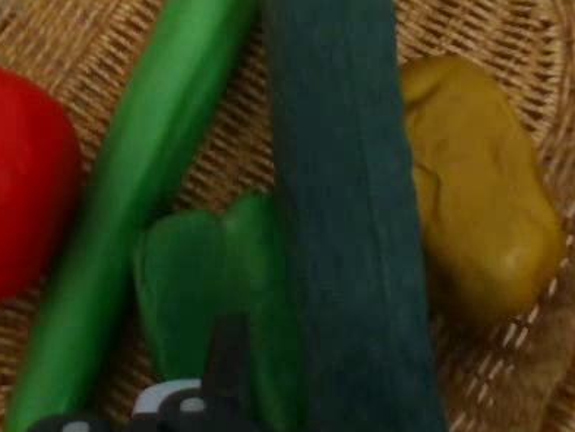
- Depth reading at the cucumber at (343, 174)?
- 21.8 cm.
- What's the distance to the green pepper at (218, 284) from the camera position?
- 25.7 cm.
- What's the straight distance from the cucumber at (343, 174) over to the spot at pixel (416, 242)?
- 2.5 cm.
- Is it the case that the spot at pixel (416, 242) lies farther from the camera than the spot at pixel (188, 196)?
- No.
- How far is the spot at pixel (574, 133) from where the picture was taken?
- 33.4 cm.
